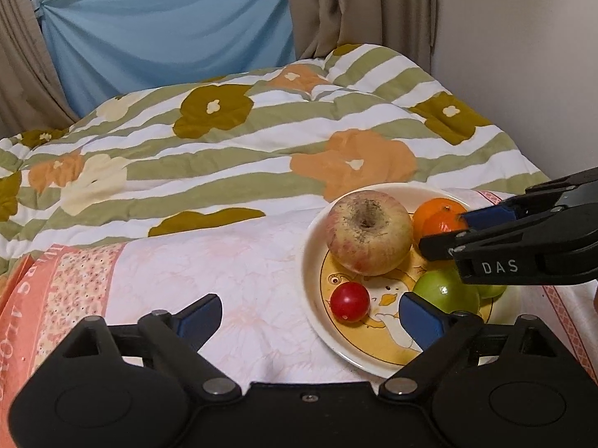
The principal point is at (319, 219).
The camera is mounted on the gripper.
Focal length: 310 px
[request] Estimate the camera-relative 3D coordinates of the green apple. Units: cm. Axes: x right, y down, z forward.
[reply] (9.6, 4.6, 20.0)
